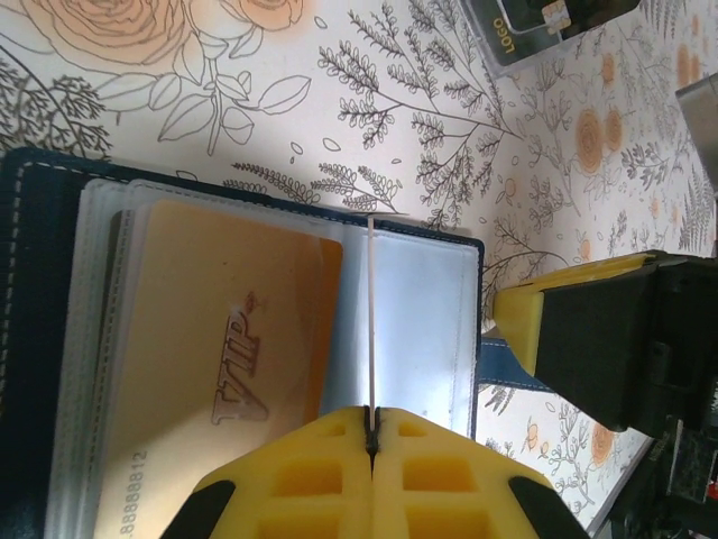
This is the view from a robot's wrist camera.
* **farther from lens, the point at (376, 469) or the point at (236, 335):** point at (236, 335)
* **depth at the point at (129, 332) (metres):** 0.088
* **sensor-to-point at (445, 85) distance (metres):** 0.175
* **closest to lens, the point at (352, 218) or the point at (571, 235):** point at (352, 218)
